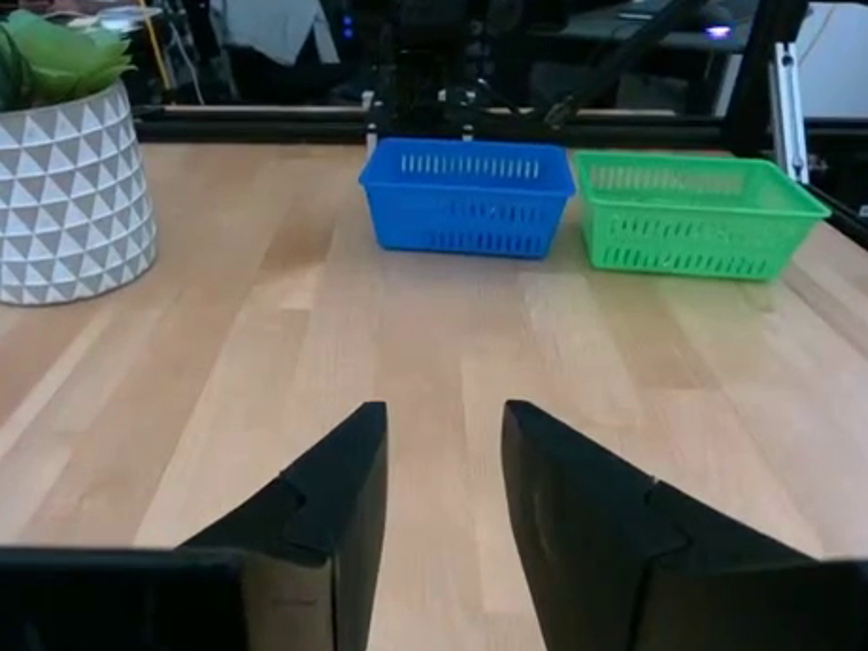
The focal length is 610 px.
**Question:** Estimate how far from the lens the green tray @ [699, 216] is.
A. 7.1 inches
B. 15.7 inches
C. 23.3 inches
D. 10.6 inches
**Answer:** B

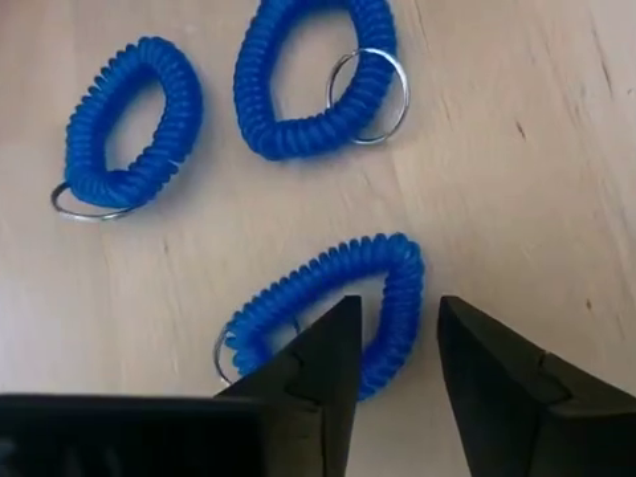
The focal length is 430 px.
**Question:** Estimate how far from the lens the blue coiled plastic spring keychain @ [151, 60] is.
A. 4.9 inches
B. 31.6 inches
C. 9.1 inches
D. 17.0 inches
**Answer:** A

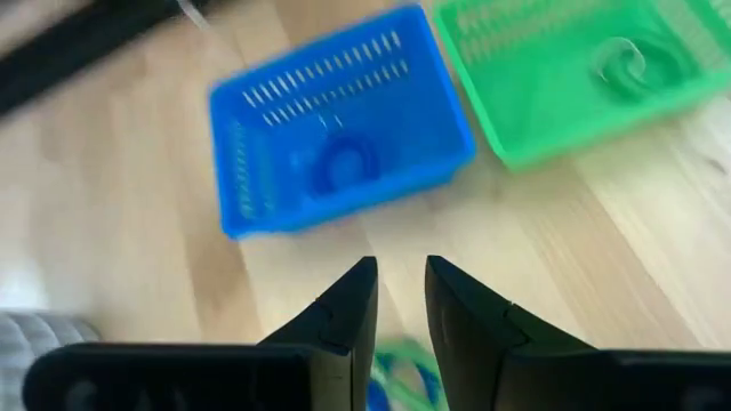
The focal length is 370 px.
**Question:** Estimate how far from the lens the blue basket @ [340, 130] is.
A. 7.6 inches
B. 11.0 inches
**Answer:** B

